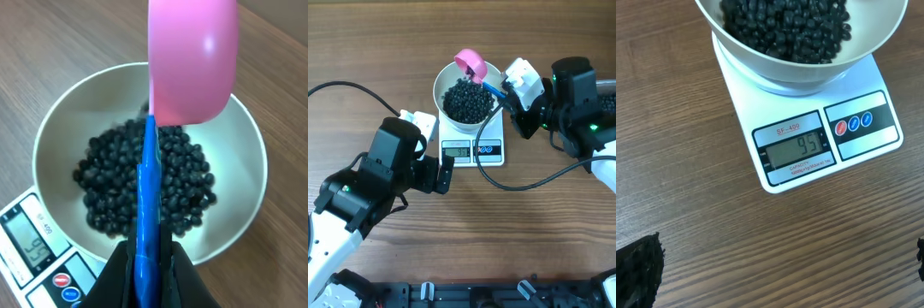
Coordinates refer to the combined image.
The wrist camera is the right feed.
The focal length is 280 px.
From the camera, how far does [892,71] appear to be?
0.995ft

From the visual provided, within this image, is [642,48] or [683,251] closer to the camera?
[683,251]

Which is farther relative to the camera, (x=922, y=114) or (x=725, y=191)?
(x=922, y=114)

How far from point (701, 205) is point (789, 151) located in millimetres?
94

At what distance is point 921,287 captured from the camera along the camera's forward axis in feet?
0.851

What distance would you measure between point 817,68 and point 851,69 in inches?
4.09

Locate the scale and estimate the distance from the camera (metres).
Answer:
(866,140), 0.267 metres

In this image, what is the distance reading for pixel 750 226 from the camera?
26.3cm

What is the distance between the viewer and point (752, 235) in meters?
0.261

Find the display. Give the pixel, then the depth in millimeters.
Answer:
[796, 147], 261 millimeters

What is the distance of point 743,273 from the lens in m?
0.255

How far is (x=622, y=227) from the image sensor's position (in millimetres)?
257

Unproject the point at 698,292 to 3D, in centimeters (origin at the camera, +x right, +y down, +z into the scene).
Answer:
(-6.2, 12.1, 25.0)

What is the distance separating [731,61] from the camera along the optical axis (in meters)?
0.258

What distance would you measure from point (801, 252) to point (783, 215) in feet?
0.126

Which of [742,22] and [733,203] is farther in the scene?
[733,203]

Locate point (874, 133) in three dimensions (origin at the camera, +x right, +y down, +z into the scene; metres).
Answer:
(0.105, -0.020, 0.268)

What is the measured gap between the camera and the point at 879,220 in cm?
27.0

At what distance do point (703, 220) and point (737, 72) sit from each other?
0.140 metres
